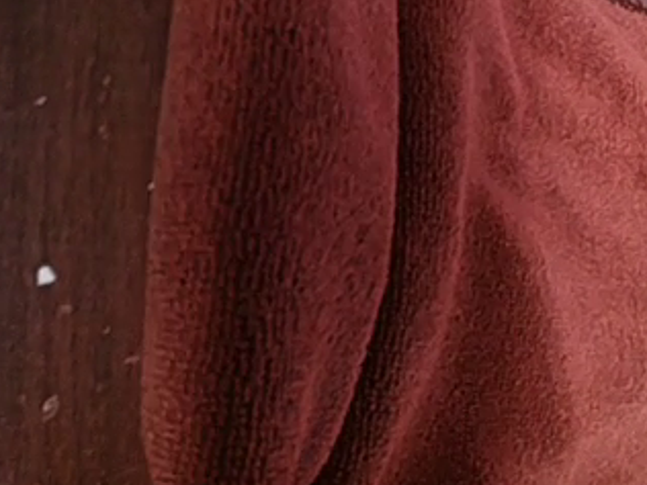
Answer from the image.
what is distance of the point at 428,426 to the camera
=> 133 millimeters
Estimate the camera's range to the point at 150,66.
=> 115 millimeters
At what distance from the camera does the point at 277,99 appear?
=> 89 millimeters
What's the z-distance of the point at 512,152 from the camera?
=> 143 millimeters
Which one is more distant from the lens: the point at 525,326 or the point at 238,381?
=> the point at 525,326
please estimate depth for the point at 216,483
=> 80 millimeters
